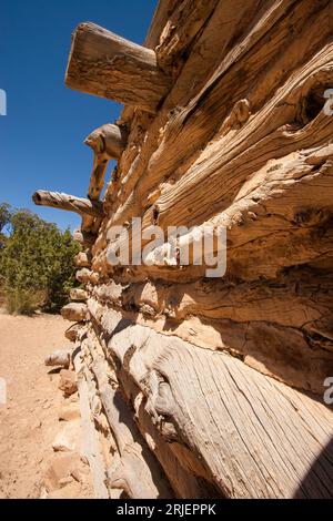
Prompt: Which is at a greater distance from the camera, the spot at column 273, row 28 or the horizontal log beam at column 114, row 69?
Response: the horizontal log beam at column 114, row 69

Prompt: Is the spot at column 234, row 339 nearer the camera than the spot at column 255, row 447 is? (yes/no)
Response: no

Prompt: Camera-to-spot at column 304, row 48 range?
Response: about 87.9 centimeters

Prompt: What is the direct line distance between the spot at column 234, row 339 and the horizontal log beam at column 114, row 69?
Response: about 121.1 centimeters

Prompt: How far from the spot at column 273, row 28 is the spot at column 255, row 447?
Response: about 115.0 centimeters

